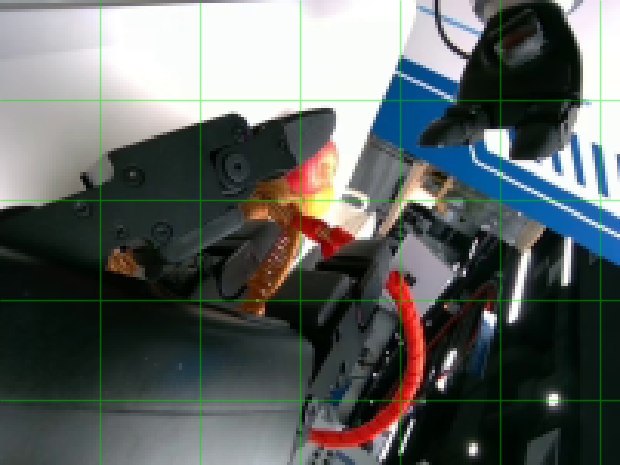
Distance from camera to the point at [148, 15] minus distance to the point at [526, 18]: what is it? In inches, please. -3.2 in
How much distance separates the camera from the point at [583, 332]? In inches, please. 148.1 in
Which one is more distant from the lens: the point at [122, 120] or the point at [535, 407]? the point at [535, 407]
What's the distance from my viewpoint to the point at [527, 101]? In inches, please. 11.4 in
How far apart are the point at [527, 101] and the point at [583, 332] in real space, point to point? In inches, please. 174.4 in
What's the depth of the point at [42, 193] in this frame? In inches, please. 8.0 in
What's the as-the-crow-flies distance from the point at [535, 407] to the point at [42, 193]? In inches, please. 177.3 in
